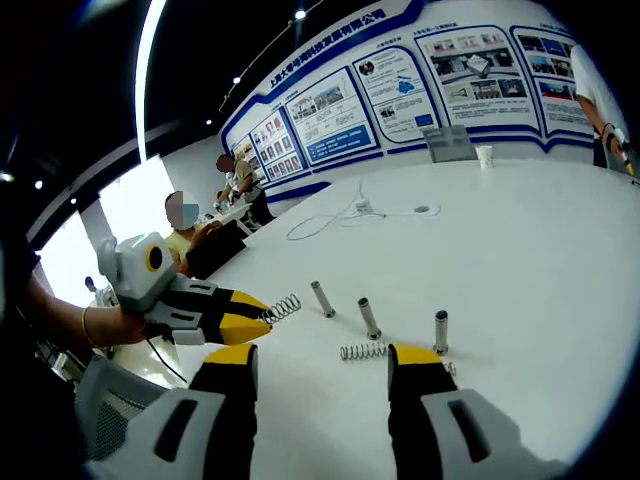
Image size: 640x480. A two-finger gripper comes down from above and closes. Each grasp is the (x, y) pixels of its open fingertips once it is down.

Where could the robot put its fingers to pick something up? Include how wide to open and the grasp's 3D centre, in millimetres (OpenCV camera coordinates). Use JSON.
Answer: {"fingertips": [[424, 335], [457, 333]], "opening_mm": 33, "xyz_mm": [111, 82, 164]}

